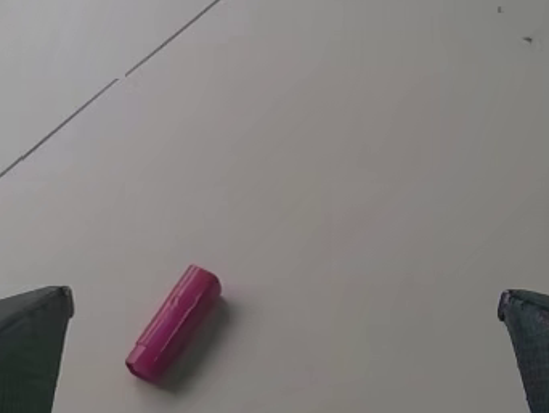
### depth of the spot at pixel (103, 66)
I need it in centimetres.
Roughly 21.6cm.

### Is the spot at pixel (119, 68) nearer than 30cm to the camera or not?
Yep.

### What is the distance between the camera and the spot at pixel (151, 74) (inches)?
Roughly 8.3in.

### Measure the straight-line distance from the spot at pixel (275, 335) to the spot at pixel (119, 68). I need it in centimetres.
Roughly 11.5cm.

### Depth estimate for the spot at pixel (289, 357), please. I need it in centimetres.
Roughly 14.4cm.

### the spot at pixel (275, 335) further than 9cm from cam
Yep.

